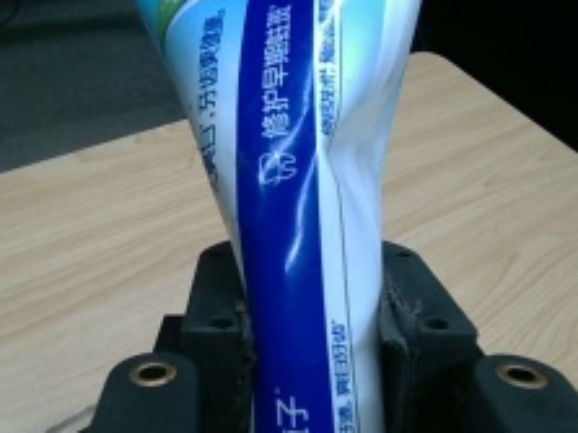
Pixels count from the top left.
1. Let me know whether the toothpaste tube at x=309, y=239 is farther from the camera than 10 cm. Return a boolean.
false
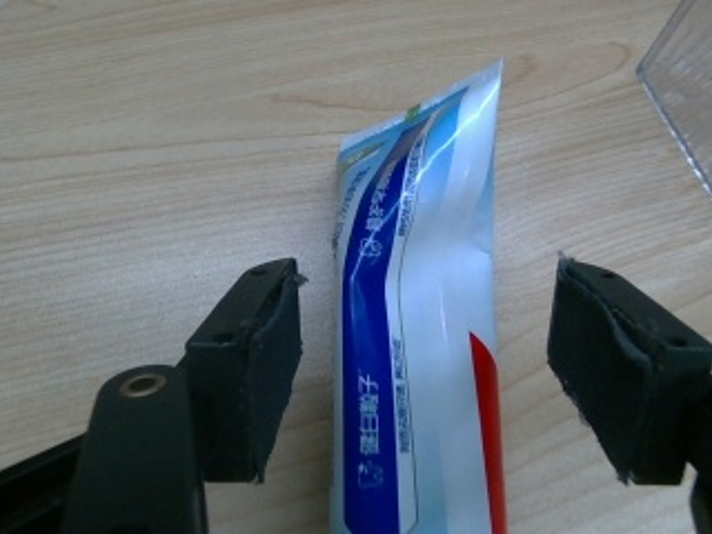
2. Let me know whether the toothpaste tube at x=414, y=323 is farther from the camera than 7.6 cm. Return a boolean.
true
